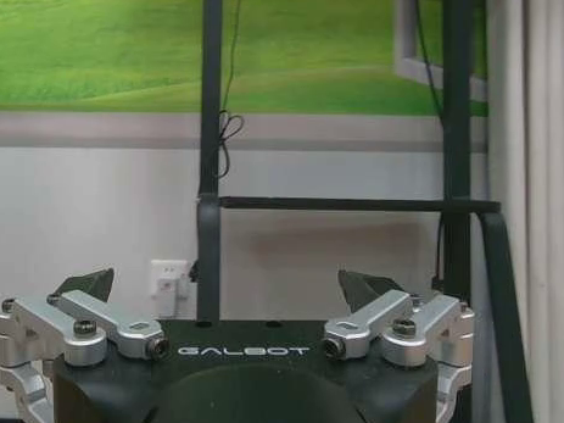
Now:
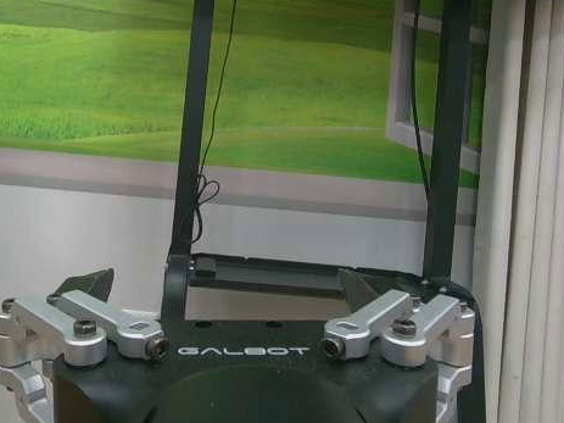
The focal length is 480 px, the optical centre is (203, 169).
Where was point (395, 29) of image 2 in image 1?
out of view
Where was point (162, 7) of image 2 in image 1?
out of view
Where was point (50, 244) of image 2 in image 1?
[76, 202]
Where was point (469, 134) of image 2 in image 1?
[475, 65]
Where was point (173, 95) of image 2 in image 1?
[186, 49]
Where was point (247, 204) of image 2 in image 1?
[267, 148]
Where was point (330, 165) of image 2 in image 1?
[344, 104]
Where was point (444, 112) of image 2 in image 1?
[451, 39]
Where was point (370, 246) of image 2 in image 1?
[390, 180]
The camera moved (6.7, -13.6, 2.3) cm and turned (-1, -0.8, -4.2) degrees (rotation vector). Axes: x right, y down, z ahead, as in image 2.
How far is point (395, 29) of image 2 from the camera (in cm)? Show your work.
In image 1: out of view, so can't triangulate
Depth by eye ≈ 107.6 cm
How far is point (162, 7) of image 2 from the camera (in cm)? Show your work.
In image 1: out of view, so can't triangulate
Depth by eye ≈ 109.6 cm
